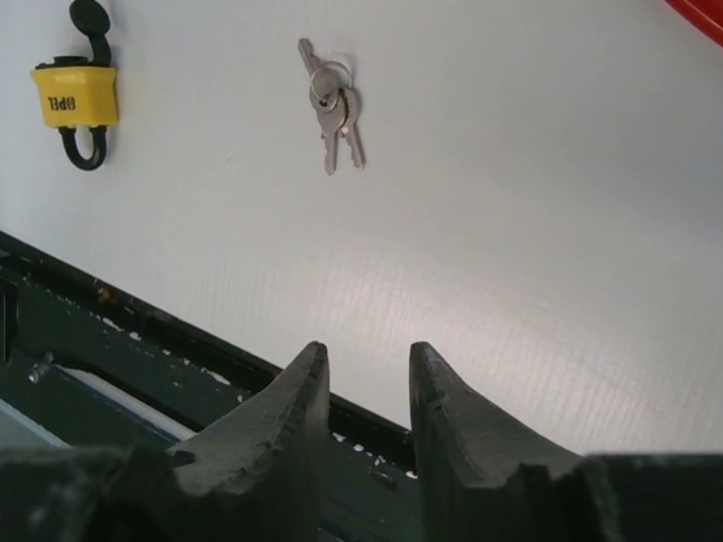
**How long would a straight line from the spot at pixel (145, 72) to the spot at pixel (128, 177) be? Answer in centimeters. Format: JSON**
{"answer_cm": 6.7}

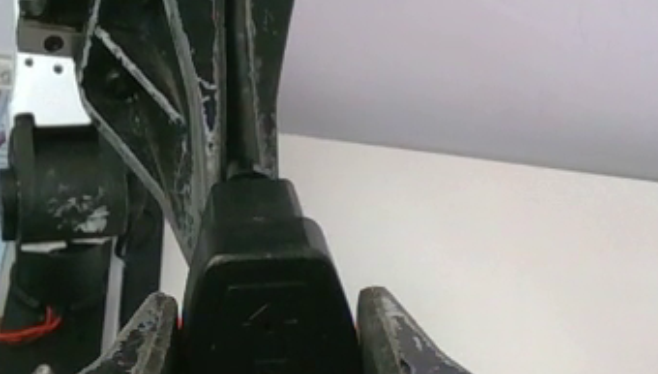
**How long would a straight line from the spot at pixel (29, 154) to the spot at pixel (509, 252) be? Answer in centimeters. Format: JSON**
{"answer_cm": 44.4}

